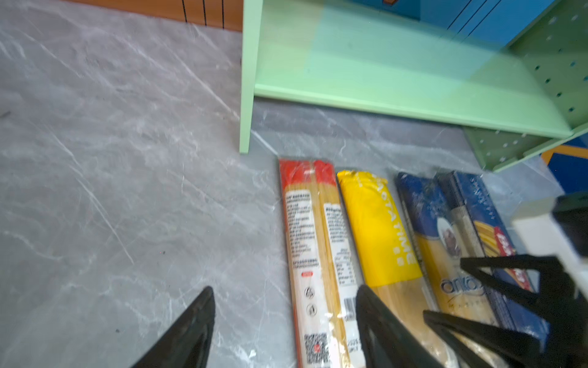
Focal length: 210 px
> Which of the surface at (478, 120) or the surface at (200, 311) is the shorter distance from the camera? Reply in plain English.
Looks like the surface at (200, 311).
> Which of the surface at (290, 78) or the surface at (285, 206) is the shorter distance from the camera? Reply in plain English.
Looks like the surface at (290, 78).
> Which of the surface at (384, 155) or the surface at (88, 152) is the shorter distance from the camera? Reply in plain English.
Looks like the surface at (88, 152).
> What is the depth value of the surface at (86, 198)? [millimeters] No need to be exact. Reply in plain English.
About 240 millimeters from the camera.
> how far the surface at (200, 311) from the surface at (86, 198)
[millimeters] No need to be exact. Reply in plain English.
They're about 261 millimeters apart.
